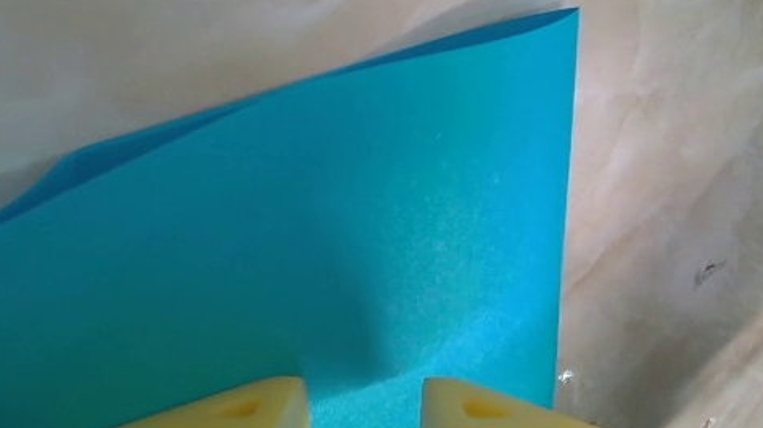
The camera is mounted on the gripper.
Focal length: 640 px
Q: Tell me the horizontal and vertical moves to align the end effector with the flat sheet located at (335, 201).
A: 0.00 m to the left, then 0.03 m up
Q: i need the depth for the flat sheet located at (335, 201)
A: about 0.08 m
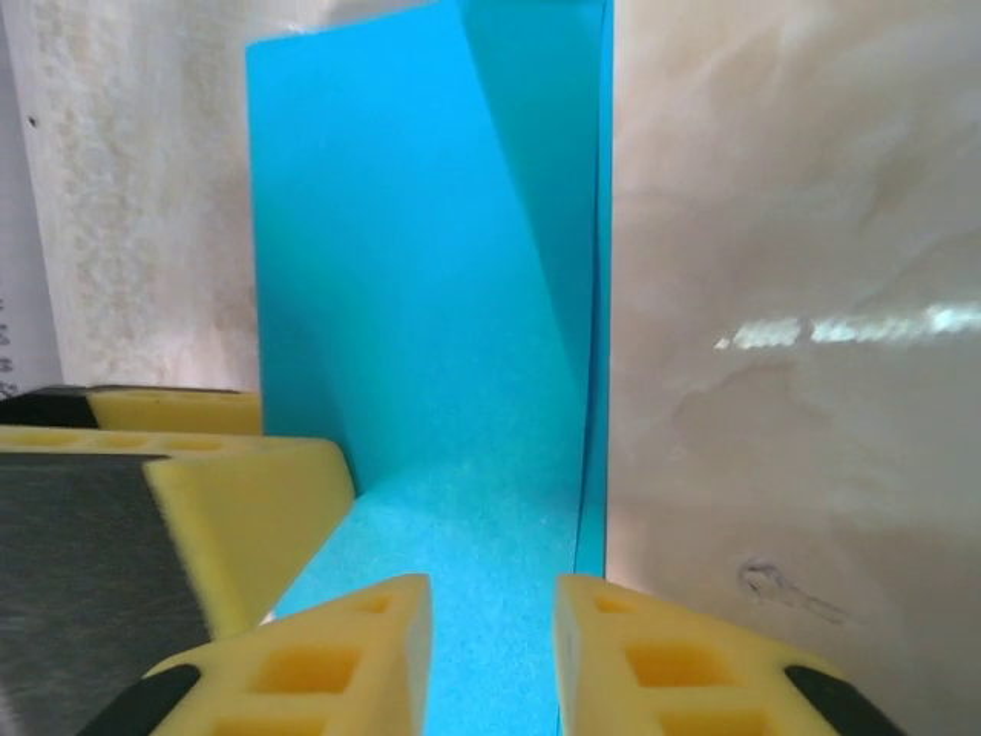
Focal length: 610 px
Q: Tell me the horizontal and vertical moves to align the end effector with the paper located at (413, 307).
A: 0.02 m to the left, then 0.03 m up
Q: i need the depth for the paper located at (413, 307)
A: about 0.13 m
